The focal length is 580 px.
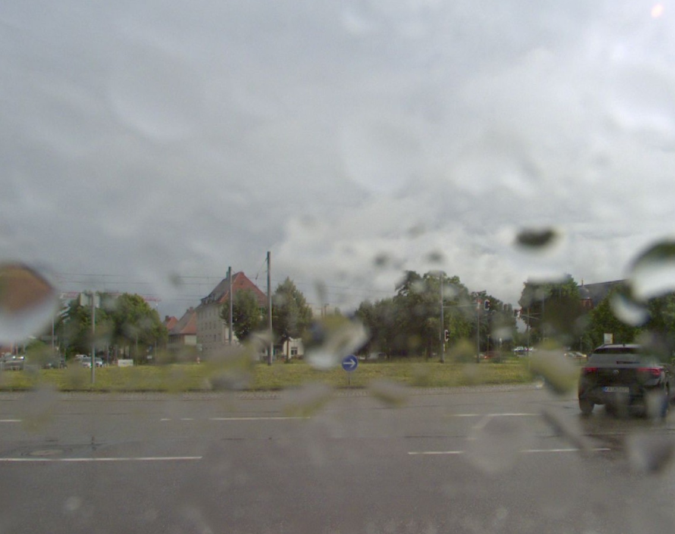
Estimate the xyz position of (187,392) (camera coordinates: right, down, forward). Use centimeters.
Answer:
(-474, 392, 1801)

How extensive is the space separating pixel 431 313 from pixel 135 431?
225 ft

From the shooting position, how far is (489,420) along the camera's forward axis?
10978 mm

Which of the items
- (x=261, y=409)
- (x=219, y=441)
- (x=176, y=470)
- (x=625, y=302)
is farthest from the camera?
(x=625, y=302)

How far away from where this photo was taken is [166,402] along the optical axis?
15.6 m

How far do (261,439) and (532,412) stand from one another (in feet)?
21.2

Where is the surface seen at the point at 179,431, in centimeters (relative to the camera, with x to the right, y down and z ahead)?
(-284, 292, 1016)

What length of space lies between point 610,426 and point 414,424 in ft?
14.1

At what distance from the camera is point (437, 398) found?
15.8 metres

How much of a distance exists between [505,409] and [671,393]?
134 inches

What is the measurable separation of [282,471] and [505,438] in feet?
13.1

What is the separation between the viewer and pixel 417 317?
261ft

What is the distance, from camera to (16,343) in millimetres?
43628

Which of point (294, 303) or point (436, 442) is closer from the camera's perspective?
point (436, 442)

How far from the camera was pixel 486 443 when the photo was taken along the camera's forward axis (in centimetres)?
853

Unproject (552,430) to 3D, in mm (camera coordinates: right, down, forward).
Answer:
(3812, 2857, 9835)

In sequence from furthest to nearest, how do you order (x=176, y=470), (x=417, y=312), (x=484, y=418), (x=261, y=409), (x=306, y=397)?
(x=417, y=312), (x=306, y=397), (x=261, y=409), (x=484, y=418), (x=176, y=470)

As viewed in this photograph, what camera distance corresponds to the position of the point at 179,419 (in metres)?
12.0

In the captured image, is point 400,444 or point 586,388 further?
point 586,388

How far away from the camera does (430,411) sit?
12.7 metres

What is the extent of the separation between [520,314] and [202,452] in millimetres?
60684

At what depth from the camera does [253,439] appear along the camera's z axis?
30.4 ft

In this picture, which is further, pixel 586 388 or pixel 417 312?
pixel 417 312
